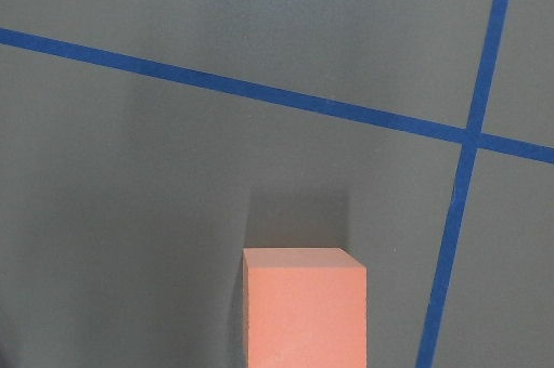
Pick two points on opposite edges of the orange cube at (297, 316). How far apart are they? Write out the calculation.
True span ≈ 6.4 cm
Endpoints: (244, 316), (365, 316)
Apparent span = 365 - 244 = 121 px
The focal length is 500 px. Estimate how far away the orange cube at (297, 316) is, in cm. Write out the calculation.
Distance = focal length × true span / apparent span = 500 × 6.4 / 121 = 26.4 cm
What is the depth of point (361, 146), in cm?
32.7
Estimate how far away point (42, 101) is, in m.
0.328
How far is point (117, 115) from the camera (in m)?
0.328
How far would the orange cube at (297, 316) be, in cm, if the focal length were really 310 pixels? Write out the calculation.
Distance = focal length × true span / apparent span = 310 × 6.4 / 121 = 16.4 cm
